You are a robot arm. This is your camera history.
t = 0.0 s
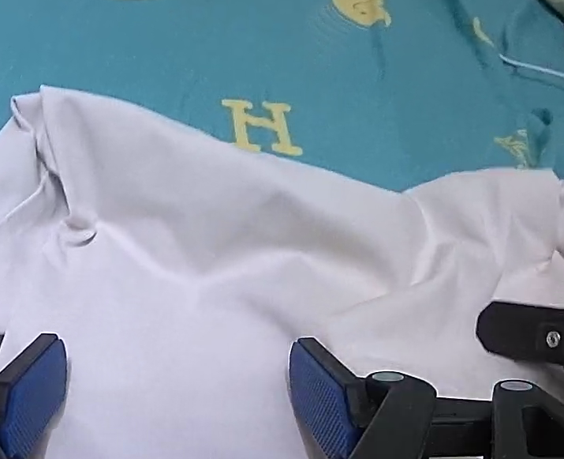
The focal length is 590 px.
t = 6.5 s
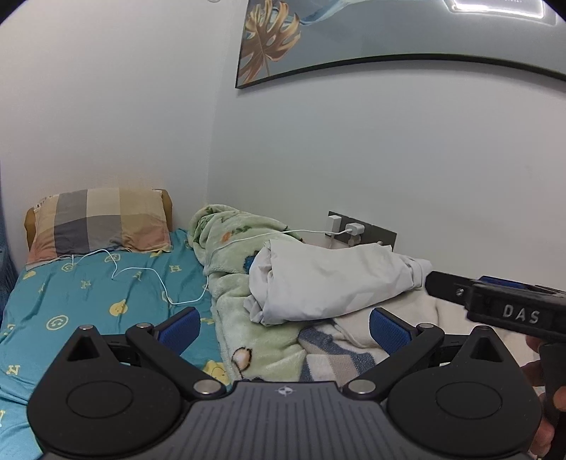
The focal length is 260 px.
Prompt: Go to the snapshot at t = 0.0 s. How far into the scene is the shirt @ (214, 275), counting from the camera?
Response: 210 millimetres

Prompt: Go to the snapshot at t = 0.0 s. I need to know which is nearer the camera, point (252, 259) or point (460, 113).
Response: point (252, 259)

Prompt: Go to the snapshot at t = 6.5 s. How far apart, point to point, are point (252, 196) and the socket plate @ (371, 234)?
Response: 656 millimetres

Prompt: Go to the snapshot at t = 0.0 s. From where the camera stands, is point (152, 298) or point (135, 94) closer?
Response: point (152, 298)

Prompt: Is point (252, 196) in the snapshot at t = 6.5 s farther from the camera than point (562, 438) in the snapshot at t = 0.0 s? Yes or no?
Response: yes

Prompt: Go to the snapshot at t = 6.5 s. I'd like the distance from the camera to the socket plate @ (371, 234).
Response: 748 millimetres

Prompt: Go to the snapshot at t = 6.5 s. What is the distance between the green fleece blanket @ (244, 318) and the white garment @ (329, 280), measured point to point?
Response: 173 millimetres

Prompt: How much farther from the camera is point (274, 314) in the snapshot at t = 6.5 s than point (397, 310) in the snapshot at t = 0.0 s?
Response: 205 millimetres

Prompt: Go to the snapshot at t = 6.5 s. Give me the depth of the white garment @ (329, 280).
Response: 425 millimetres

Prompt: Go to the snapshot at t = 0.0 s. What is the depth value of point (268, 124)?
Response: 334 millimetres

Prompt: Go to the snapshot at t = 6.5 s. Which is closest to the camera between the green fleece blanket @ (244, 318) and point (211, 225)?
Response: the green fleece blanket @ (244, 318)

